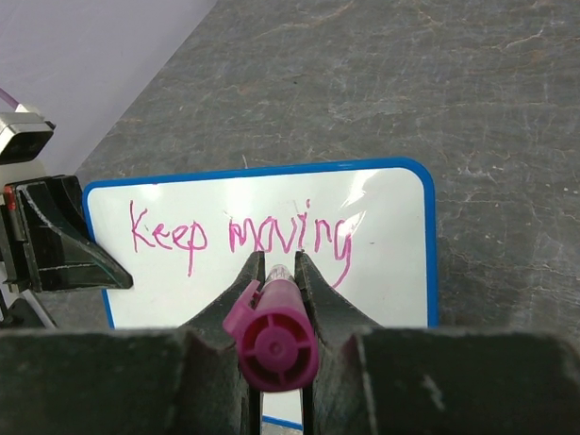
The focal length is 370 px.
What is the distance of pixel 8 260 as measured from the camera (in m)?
0.320

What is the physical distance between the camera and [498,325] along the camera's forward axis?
0.292 meters

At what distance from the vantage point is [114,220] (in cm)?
32.8

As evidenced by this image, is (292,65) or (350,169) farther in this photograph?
(292,65)

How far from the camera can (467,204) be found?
1.144 feet

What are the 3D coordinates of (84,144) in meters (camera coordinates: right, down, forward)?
(-0.415, -0.147, 0.734)

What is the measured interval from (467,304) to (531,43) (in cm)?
30.5

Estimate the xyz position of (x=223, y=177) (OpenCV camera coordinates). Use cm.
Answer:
(-4.9, -2.9, 27.4)

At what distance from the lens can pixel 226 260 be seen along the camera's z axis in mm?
289

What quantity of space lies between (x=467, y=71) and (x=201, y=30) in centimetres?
53.9

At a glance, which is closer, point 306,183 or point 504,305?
point 306,183

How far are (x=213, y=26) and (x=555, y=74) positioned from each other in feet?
1.951

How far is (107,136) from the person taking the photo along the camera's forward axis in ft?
2.271

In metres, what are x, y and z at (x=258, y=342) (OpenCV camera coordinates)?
(-0.006, 0.024, 0.072)

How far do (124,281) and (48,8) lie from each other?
0.576 metres

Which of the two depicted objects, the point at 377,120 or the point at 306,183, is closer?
the point at 306,183

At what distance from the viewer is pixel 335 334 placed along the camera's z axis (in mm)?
73

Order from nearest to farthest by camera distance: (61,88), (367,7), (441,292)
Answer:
(441,292), (367,7), (61,88)

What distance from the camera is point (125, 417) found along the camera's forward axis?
0.098ft

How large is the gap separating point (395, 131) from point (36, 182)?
1.201 ft

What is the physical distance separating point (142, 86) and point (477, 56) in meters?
0.612

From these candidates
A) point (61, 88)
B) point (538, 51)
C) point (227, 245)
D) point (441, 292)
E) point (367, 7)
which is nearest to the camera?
point (227, 245)

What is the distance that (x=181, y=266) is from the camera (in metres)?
0.309
